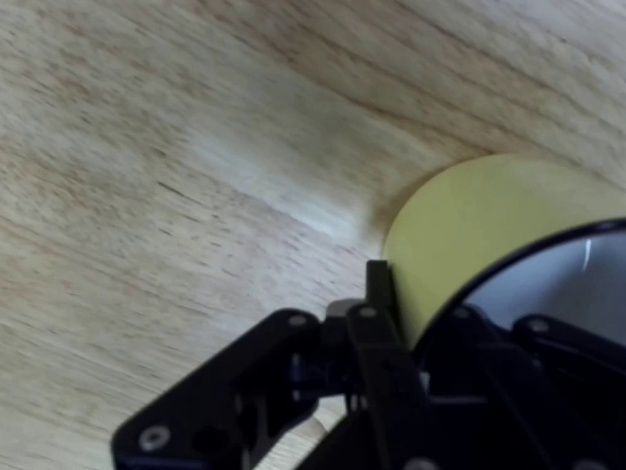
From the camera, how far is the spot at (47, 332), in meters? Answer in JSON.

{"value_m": 0.220}

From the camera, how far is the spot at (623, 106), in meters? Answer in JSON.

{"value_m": 0.172}

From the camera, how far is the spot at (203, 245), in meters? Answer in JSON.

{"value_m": 0.199}

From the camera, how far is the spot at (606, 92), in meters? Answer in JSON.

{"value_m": 0.170}

